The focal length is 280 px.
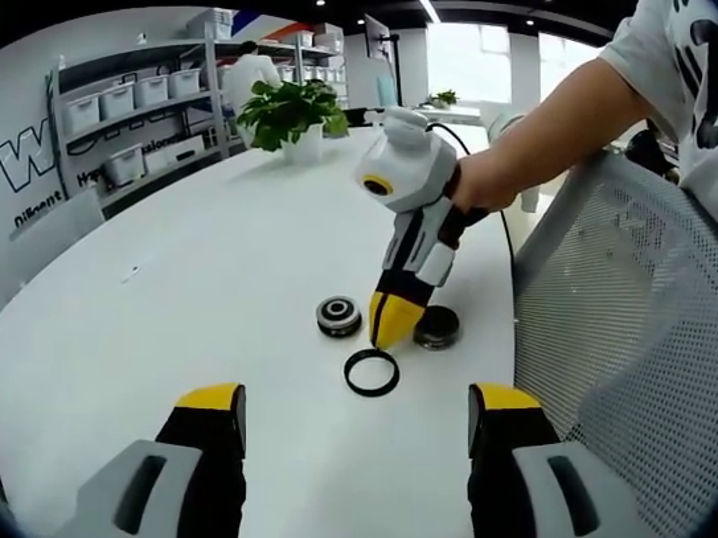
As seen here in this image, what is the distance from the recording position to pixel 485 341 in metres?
0.239

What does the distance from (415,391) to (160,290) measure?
1.230ft

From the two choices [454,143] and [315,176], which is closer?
[315,176]

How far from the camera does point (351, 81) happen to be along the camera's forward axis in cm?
482.5

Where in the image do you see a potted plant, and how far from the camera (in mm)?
[288, 110], 735 mm

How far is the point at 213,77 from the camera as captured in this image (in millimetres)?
1806

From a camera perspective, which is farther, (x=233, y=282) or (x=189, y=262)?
(x=189, y=262)

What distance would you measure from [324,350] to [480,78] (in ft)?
19.044

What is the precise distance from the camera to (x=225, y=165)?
104.4cm

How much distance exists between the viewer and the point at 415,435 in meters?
0.176

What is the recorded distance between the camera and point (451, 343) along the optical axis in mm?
244

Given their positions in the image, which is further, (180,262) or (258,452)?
(180,262)

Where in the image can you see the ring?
[348,374]

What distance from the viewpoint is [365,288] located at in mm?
319

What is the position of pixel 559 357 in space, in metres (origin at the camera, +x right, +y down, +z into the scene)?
(0.185, 0.084, 0.202)

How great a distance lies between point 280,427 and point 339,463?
0.054 meters

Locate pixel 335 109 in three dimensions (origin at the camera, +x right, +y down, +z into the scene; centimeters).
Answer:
(-8.1, -51.5, 79.8)

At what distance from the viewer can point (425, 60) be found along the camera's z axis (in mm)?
4284

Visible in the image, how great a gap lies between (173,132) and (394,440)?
10.462 feet
